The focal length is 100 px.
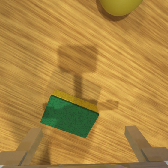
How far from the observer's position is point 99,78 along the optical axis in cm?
23.1

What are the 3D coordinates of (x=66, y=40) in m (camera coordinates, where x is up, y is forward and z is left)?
(0.087, 0.205, 0.035)

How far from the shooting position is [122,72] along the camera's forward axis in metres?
0.229

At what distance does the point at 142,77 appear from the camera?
23.4 cm

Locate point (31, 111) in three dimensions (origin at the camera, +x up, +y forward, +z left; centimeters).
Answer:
(-7.0, 25.4, 13.2)

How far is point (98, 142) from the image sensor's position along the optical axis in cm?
29.1

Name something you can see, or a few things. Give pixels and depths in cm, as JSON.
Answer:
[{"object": "sponge", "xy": [70, 114], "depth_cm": 21.3}]

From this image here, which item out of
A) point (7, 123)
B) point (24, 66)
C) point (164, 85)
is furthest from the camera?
point (7, 123)

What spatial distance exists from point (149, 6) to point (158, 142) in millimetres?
344

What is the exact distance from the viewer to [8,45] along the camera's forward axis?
0.205 m

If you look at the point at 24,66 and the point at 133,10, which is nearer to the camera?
the point at 133,10

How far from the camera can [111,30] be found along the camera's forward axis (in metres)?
0.201

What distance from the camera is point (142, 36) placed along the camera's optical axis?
20.7cm

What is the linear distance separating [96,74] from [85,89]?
42 millimetres

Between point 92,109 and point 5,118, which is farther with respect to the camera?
point 5,118

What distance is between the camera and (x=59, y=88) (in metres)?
0.237

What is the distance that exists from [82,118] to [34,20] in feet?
0.704

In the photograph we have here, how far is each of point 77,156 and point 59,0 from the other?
1.270 ft
